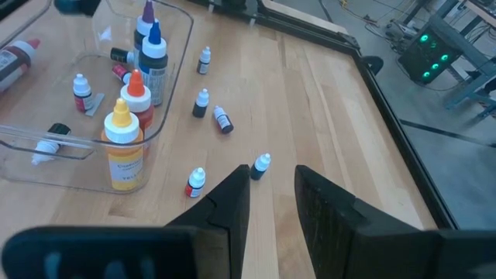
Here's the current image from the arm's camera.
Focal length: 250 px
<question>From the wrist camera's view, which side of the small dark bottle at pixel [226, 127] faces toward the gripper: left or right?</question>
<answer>Right</answer>
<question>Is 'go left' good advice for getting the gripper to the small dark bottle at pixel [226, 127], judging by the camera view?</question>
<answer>Yes</answer>
